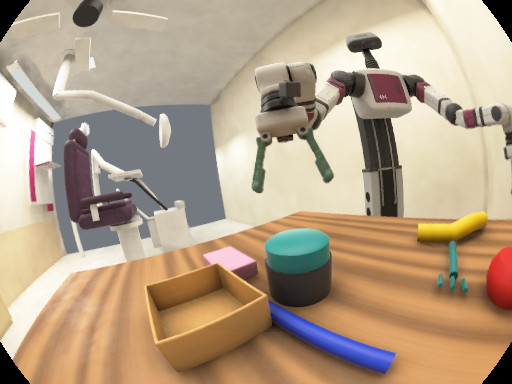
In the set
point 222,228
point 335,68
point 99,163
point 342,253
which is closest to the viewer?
point 342,253

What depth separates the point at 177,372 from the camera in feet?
0.24

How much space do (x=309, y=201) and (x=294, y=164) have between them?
0.51 m

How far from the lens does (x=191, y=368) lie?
0.08m

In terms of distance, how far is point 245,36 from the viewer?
189.3cm

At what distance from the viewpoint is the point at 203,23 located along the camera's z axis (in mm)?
1476

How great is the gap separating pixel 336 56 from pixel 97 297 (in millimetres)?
2269

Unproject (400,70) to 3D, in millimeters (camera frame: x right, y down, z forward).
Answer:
(1237, -1040, 911)

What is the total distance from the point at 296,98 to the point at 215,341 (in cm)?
40.8

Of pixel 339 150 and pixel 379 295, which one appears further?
pixel 339 150

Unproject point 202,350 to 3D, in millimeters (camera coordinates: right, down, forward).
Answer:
(-37, 111, 86)

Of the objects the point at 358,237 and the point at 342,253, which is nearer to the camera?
the point at 342,253

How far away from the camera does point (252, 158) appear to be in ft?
9.83

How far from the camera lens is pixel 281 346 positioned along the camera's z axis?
0.10 meters

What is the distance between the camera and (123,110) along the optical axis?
5.169ft

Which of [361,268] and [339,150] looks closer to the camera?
[361,268]

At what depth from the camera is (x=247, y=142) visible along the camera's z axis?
3.04 meters

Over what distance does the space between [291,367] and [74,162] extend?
6.792 ft

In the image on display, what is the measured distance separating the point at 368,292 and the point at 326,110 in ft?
1.75

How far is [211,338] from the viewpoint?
91mm

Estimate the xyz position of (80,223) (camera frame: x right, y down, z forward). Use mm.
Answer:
(-1616, 290, 1057)

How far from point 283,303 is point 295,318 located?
40 millimetres

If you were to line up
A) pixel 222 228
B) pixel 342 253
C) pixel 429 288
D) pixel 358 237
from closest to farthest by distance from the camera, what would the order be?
1. pixel 429 288
2. pixel 342 253
3. pixel 358 237
4. pixel 222 228
